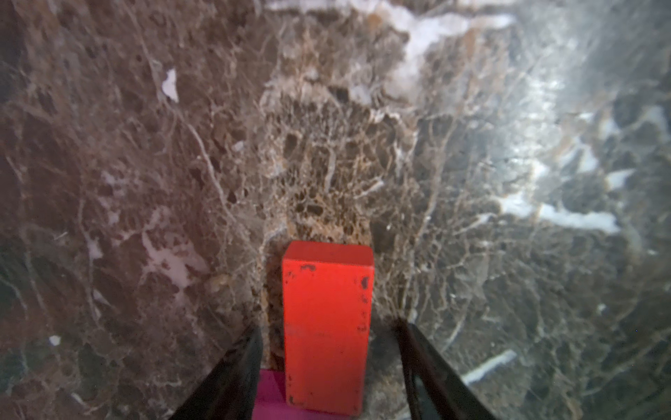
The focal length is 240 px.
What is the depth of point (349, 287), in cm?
7.4
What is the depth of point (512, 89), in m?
0.07
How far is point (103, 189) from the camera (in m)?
0.09
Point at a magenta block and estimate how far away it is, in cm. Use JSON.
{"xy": [268, 393], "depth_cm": 9.8}
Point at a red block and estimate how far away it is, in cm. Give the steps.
Location: (327, 327)
Edge pixels: (283, 324), (369, 331)
Span in the image = sqrt((369 - 283)^2 + (331 - 324)^2) = 86 px
Physical span: about 2.9 cm
Distance = focal length * physical span / span in the image = 240 * 2.9 / 86 = 8.1 cm
